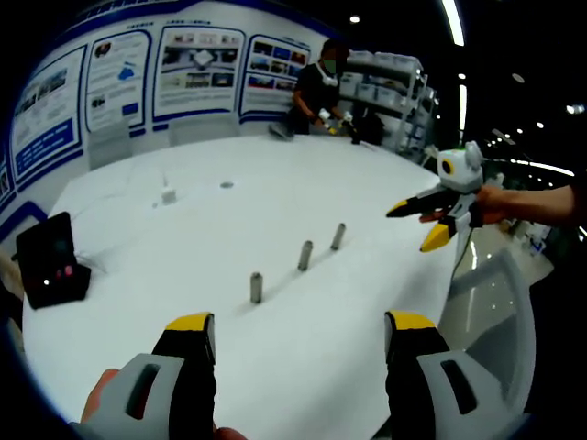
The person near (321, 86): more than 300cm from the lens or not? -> no
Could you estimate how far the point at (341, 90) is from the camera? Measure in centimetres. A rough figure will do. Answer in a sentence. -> It's roughly 227cm from the lens.
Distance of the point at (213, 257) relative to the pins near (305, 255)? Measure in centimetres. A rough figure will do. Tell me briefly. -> Just about 15cm.
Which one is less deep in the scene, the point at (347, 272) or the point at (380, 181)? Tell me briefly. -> the point at (347, 272)
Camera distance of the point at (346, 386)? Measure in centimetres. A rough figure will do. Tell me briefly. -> Close to 17cm.
